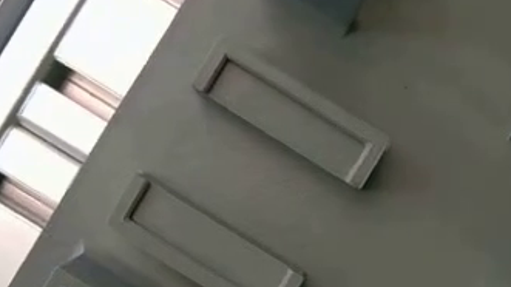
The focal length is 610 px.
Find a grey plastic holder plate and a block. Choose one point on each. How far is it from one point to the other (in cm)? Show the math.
Grey plastic holder plate: at (247, 87), depth ≈ 17.9 cm
Block: at (155, 218), depth ≈ 17.9 cm
Gap across the image ≈ 4.7 cm
Depth gap = 17.9 − 17.9 = 0.0 cm
Total distance = √(gap across the image² + depth gap²) = √(4.7² + 0.0²) = 4.7 cm
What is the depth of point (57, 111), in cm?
19.4
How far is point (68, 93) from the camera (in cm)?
19.6
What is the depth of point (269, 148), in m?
0.189
